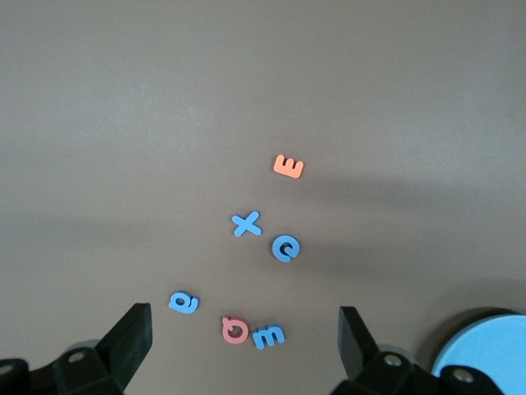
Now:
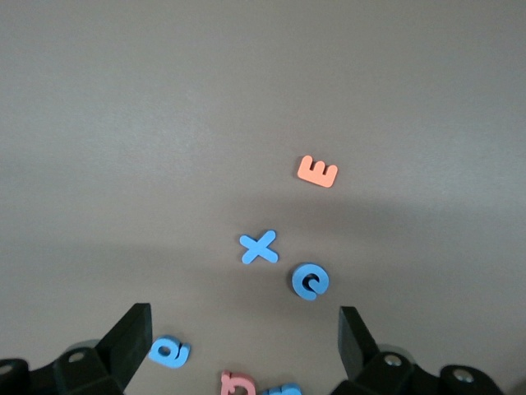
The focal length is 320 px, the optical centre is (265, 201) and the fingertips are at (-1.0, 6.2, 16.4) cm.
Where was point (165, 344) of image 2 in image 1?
[180, 296]
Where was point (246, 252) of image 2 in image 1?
[237, 227]
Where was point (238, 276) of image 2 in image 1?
[232, 246]
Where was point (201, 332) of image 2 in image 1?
[207, 288]
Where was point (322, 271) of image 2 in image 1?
[294, 241]
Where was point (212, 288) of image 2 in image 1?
[213, 255]
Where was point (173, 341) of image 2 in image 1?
[185, 294]
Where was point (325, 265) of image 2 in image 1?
[296, 236]
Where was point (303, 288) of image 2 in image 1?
[280, 253]
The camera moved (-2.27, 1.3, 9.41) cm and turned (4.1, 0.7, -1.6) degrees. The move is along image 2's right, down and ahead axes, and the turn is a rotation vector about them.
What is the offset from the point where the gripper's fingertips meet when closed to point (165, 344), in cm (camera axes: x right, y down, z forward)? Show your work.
Match in image 1: (180, 296)
Lens distortion: small
With the camera's turn undone = (180, 296) rotated by (-4.1, -0.7, 1.6) degrees = (171, 319)
Parallax in y = 319 - 344 = -25 px
Pixels from centre = 319 - 201 = 118 px
Depth = (focal length * move down - pixels from centre * move ahead) / parallax = (320 * 1.3 - 118 * 9.41) / (-25) = (416 - 1110.38) / (-25) = -694.38 / (-25) = 27.8 cm
Right of the camera ~ -8.8 cm
Down from the camera ~ 12.6 cm
From the fingertips = (right, down, depth) - fingertips = (-8.8, 12.6, 27.8) - (-1.0, 6.2, 16.4) = (-7.8, 6.4, 11.4) cm
Between the fingers? no
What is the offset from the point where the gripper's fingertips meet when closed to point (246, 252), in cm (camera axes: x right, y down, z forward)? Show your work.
Match in image 1: (237, 227)
Lens distortion: small
With the camera's turn undone = (237, 227) rotated by (-4.1, -0.7, 1.6) degrees = (232, 249)
Parallax in x = 232 - 246 = -14 px
Pixels from centre = 232 - 265 = -33 px
Depth = (focal length * move right - pixels from centre * move ahead) / parallax = (320 * (-2.27) - (-33) * 9.41) / (-14) = (-726.4 - (-310.53)) / (-14) = -415.87 / (-14) = 29.7 cm
Right of the camera = (x - centre x) * depth / focal length = (246 - 265) * 29.7 / 320 = -1.8 cm
Down from the camera = (y - centre y) * depth / focal length = (252 - 201) * 29.7 / 320 = 4.7 cm
From the fingertips = (right, down, depth) - fingertips = (-1.8, 4.7, 29.7) - (-1.0, 6.2, 16.4) = (-0.8, -1.5, 13.3) cm
Between the fingers? no
